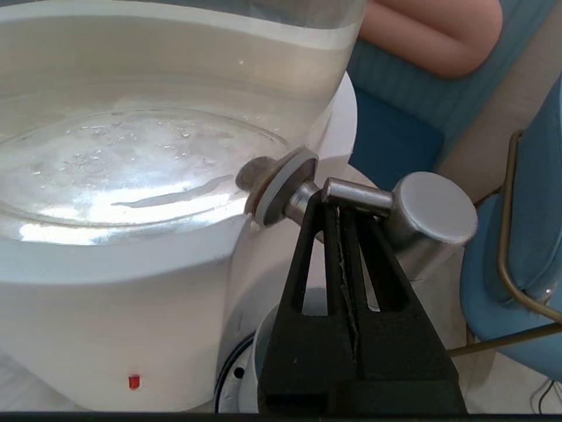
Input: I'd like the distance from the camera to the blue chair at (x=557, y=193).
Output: 57.3 centimetres
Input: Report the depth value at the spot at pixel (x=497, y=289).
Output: 74.2 centimetres
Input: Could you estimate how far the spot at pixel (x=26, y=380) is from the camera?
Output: 30.7 centimetres
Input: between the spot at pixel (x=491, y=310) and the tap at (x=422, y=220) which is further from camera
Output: the spot at pixel (x=491, y=310)
